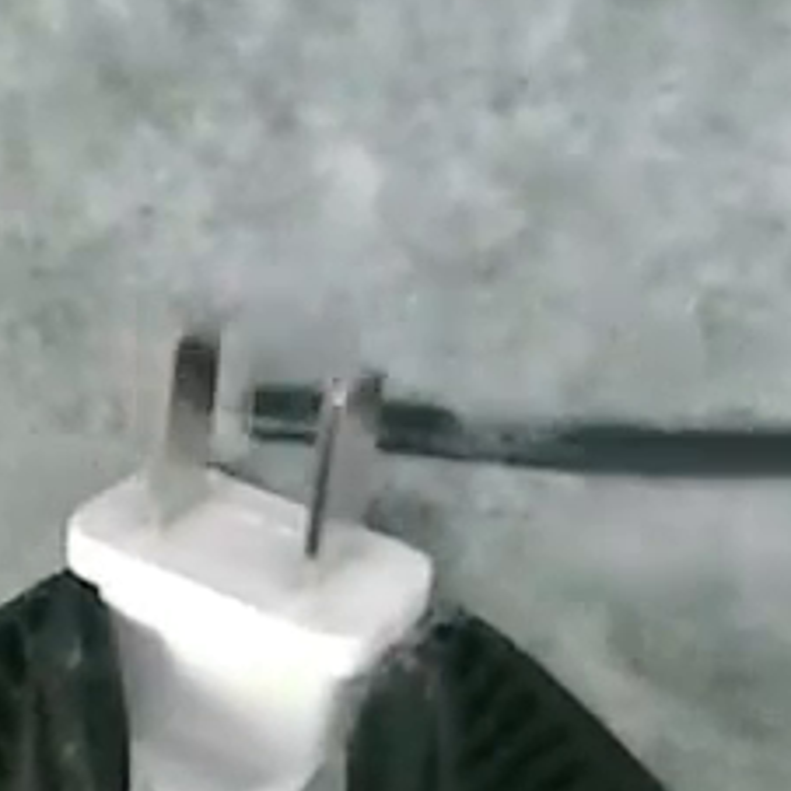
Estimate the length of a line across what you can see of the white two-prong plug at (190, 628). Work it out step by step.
Actual span ≈ 2.2 cm
Endpoints: (73, 573), (346, 701)
Apparent span = √((346 − 73)² + (701 − 573)²) = 302 px
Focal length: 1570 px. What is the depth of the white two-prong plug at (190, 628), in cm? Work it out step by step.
Depth = focal length × actual span / apparent span = 1570 × 2.2 / 302 = 11.4 cm
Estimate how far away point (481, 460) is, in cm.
12.2
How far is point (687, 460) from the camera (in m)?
0.121
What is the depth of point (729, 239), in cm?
11.3
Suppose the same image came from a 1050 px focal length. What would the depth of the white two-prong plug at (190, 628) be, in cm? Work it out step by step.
Depth = focal length × actual span / apparent span = 1050 × 2.2 / 302 = 7.6 cm
